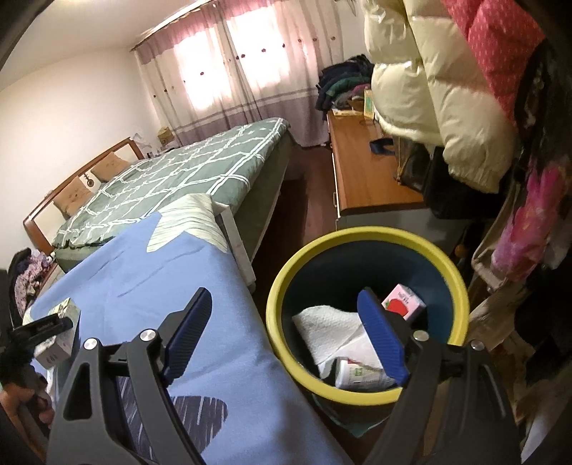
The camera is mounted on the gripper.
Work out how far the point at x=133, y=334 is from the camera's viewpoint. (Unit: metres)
0.184 metres

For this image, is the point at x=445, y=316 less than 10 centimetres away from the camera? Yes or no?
no

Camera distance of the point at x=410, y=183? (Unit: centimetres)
54.8 centimetres

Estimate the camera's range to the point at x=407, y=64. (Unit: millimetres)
190 millimetres

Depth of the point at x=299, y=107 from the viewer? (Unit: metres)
2.425 metres

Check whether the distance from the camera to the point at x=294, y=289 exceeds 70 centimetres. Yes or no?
no

